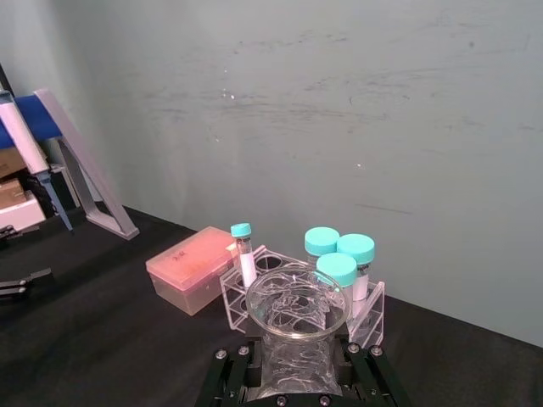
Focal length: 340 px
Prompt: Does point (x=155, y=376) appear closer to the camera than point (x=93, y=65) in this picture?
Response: Yes.

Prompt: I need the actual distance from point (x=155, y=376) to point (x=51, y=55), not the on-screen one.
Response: Just about 56.0 inches.

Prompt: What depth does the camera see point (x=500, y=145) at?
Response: The depth is 20.4 inches.

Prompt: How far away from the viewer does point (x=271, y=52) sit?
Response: About 27.4 inches.

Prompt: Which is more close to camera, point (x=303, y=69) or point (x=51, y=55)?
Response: point (x=303, y=69)

